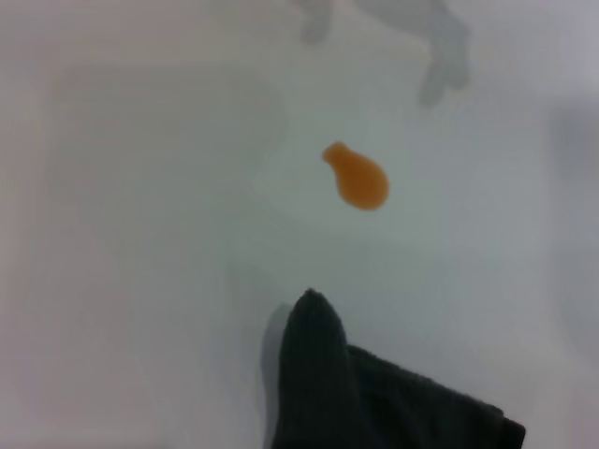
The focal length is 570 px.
Q: Tell me the distance between the camera and pixel (206,325). No need to be exact.
A: 22 cm
Q: Tell me the distance between the camera and pixel (221,107). No need to be exact.
A: 27 cm
Q: Tell me the distance between the camera and pixel (416,253). No need to be exact.
A: 26 cm
Q: Tell me the distance between the camera and pixel (13,377). No need to be exact.
A: 19 cm
Q: Tell me the distance between the camera and pixel (269,53). No need to be exact.
A: 29 cm
Q: Tell me the distance between the camera and pixel (343,27). No need to be exact.
A: 32 cm
Q: Distance of pixel (499,233) from the lens? No need to be exact.
A: 27 cm
